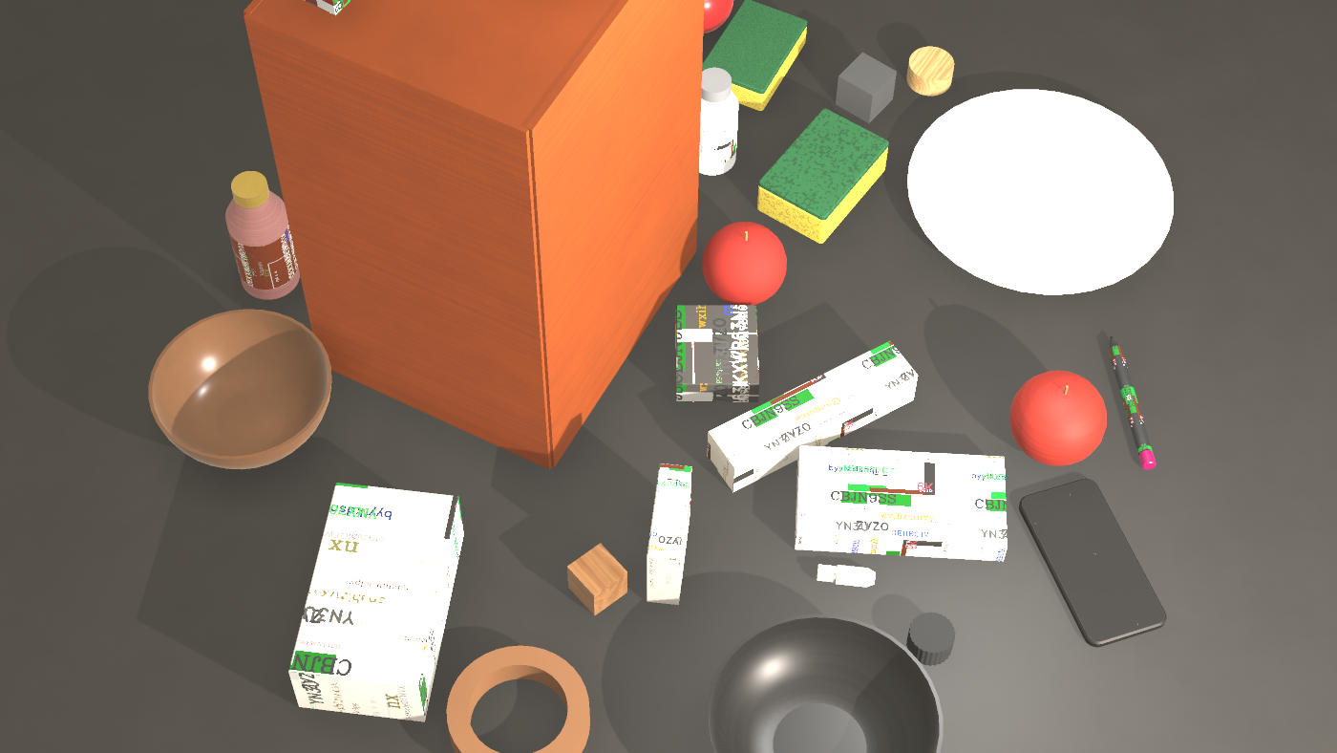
The camera is separated from pixel column 725, row 4 by 2.04 m.
The camera is separated from the plug at column 846, row 575 by 1.73 m.
The camera is separated from the plate at column 1040, row 191 by 1.97 m.
The camera is separated from the sponge at column 757, row 51 by 2.03 m.
The camera is separated from pixel column 138, row 237 by 1.93 m.
The camera is separated from pixel column 530, row 145 by 1.46 m.
Taking depth into account, the sponge at column 757, row 51 and the plug at column 846, row 575 are 0.56 m apart.
Of pixel column 1039, row 128 and pixel column 496, row 631, the camera is farther from pixel column 1039, row 128.
